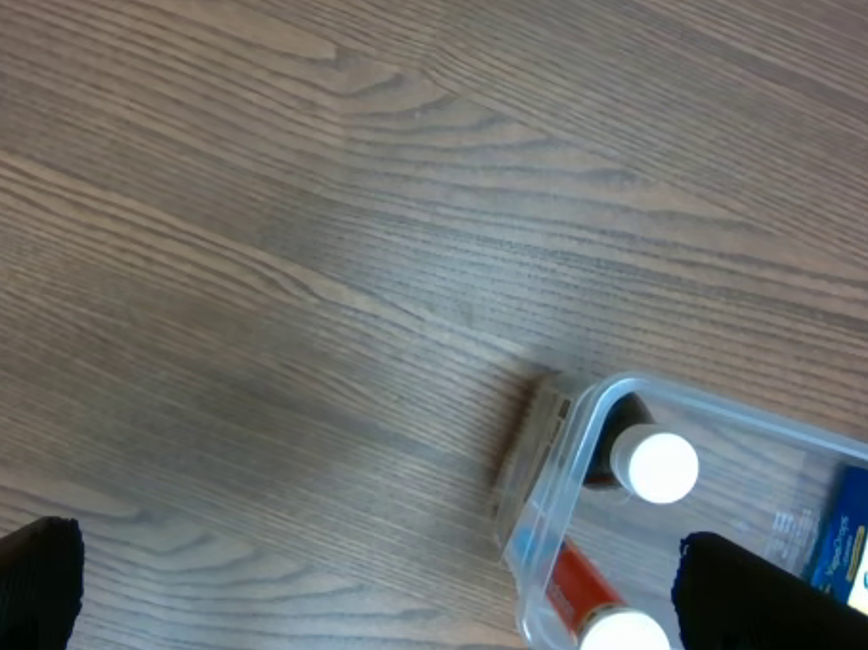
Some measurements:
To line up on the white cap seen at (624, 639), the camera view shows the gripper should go down.
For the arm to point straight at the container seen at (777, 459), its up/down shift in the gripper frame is 164 millimeters down.
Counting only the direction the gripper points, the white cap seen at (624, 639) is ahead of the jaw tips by 86 millimeters.
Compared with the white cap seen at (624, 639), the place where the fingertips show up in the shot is higher.
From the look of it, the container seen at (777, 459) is 378 millimeters from the camera.
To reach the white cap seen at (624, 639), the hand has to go right.
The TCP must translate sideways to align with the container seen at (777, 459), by 246 millimeters right.
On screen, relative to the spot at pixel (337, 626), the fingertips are higher.
